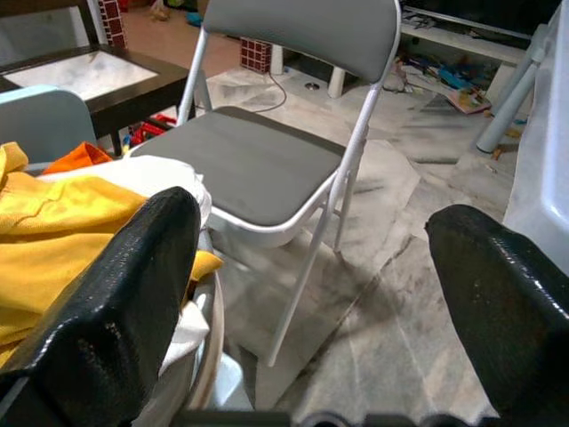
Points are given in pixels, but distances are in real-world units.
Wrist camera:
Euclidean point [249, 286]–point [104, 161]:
70 centimeters
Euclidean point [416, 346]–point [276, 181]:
58 centimeters
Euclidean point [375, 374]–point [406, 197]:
71 centimeters
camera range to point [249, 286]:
102 centimeters
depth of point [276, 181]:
71 centimeters
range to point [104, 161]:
38 centimeters
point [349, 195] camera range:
92 centimeters
